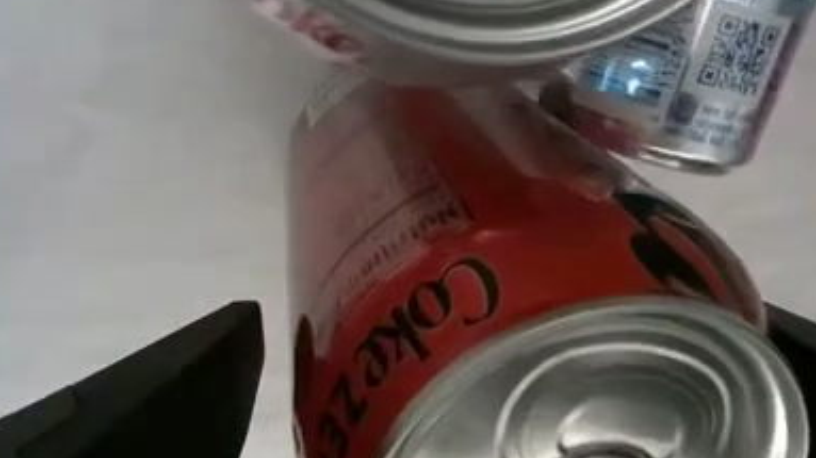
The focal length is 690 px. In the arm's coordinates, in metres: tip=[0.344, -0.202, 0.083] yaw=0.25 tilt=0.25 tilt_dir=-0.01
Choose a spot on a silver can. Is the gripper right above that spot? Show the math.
Silver can: pixel (597, 454)
Spot straight below the gripper: (489, 330)
Error right in the picture ≈ 0.000 m
Error up in the picture ≈ 0.008 m, ignoring height (the point only appears below the landing spot because of the viewpoint)
Picture right, in the arm's axes = (cos(yaw), sin(yaw)) = (cos(0.25), sin(0.25)) = (0.969, 0.247)
Picture up, in the arm's axes = (-sin(yaw), cos(yaw)) = (-0.247, 0.969)
Move = error right × picture right + error up × picture up = 0.000 × (0.969, 0.247) + 0.008 × (-0.247, 0.969) = (-0.002, 0.008) m
New position = tip + move = (0.344, -0.202) + (-0.002, 0.008) = (0.342, -0.194) m
Length of the move = √((-0.002)² + 0.008²) = 0.008 m
Lined up (within 0.02 m)? 0.008 < 0.02, so yes
